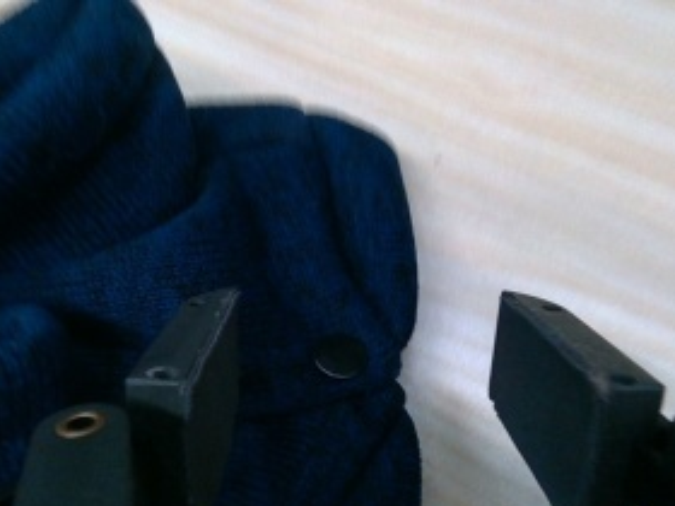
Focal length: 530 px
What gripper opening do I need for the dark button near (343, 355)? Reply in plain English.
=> Best guess: 0.5 in.
